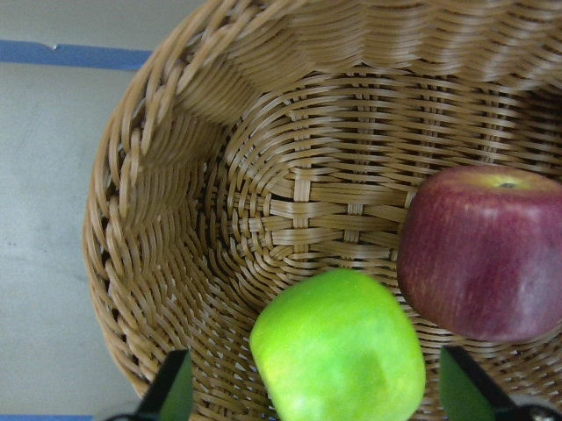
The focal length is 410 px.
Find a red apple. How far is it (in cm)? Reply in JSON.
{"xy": [479, 265], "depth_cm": 16.8}
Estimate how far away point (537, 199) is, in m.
0.166
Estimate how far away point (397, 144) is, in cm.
21.4
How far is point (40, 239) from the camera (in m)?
0.224
